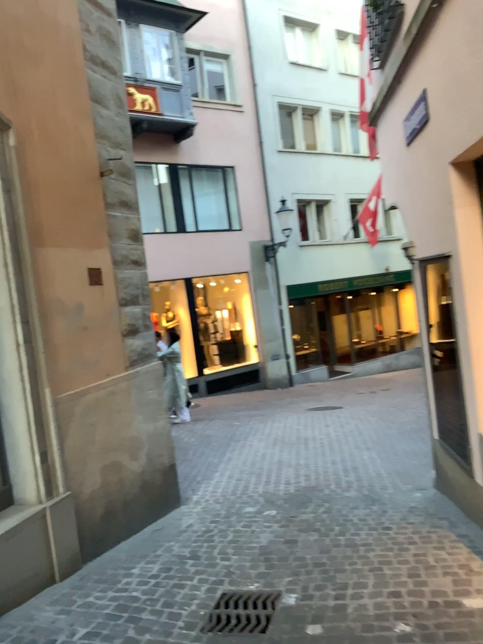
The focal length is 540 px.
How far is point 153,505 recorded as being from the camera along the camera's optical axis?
15.6 feet

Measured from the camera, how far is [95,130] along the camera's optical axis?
444cm

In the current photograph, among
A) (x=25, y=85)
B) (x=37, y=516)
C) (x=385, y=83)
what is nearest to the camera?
(x=37, y=516)

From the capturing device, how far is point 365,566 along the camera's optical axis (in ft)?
10.9

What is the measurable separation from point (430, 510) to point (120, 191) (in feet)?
12.0

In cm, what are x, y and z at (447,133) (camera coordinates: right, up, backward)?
(127, 111, -332)

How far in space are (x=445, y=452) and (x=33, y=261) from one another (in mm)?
3379

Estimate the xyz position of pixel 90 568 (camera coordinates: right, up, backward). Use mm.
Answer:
(-1010, -1710, -3650)

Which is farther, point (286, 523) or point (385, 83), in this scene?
point (385, 83)

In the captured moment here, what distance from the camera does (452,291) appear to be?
3.66 m

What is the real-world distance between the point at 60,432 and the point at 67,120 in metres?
2.30

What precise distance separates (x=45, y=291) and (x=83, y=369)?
66cm

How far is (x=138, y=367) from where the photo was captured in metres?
4.74

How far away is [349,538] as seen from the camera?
3.81m

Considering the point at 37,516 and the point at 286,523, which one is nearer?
the point at 37,516

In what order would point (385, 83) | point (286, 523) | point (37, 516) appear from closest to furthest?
1. point (37, 516)
2. point (286, 523)
3. point (385, 83)

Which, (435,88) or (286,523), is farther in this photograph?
(286,523)

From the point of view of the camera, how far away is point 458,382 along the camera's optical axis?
3.79 m

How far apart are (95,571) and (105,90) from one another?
12.5 feet

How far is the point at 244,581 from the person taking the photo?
3.33m

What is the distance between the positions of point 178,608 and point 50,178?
114 inches

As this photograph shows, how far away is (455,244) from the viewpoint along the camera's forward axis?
137 inches

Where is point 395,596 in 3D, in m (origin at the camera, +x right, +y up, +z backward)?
(0.83, -1.51, -2.90)
